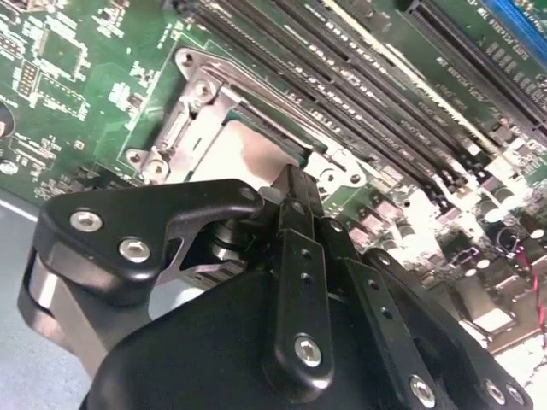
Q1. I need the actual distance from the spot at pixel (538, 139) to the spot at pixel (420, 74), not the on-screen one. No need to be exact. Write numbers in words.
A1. six centimetres

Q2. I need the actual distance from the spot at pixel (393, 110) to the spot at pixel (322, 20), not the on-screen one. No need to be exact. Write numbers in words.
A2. five centimetres

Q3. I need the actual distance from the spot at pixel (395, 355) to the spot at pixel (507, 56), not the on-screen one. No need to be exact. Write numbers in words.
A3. thirteen centimetres

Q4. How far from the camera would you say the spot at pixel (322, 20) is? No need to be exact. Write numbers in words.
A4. thirteen centimetres

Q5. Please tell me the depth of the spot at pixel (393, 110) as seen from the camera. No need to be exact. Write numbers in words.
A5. fifteen centimetres

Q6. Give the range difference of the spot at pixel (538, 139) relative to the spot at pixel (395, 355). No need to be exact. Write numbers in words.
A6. eight centimetres

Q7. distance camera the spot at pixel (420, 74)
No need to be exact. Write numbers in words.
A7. fourteen centimetres

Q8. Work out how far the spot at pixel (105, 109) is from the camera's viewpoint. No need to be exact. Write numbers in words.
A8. sixteen centimetres

